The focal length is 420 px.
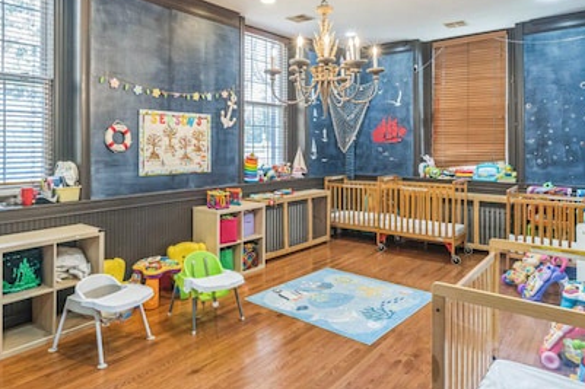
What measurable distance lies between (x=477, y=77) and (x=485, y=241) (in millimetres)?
1992

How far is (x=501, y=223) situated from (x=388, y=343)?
2.77m

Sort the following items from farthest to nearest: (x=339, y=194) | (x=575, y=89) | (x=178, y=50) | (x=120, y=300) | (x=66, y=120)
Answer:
1. (x=339, y=194)
2. (x=575, y=89)
3. (x=178, y=50)
4. (x=66, y=120)
5. (x=120, y=300)

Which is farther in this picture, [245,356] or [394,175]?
[394,175]

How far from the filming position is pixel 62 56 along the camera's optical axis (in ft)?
10.4

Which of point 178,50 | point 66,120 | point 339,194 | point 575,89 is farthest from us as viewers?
point 339,194

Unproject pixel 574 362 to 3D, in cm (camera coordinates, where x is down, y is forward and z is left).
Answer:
(96, 266, -164)

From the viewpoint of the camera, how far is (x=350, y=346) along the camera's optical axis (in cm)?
283

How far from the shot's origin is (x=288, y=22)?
4.68 m

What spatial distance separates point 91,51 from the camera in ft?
10.4

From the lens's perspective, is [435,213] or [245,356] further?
[435,213]

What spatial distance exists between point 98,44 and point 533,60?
4541 millimetres

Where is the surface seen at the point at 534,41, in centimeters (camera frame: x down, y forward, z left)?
(-174, 470, -272)

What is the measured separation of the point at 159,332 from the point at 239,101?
2558mm

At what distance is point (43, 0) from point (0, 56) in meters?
0.56

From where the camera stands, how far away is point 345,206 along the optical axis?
569 centimetres

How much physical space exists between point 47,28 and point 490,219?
16.0ft

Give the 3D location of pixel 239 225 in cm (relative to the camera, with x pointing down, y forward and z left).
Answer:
(29, 418, 52)

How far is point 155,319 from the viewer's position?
10.4ft

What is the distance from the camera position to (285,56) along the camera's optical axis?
5364mm

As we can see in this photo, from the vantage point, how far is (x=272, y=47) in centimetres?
520

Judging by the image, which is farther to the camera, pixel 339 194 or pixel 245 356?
pixel 339 194

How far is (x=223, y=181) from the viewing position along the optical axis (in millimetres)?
4494
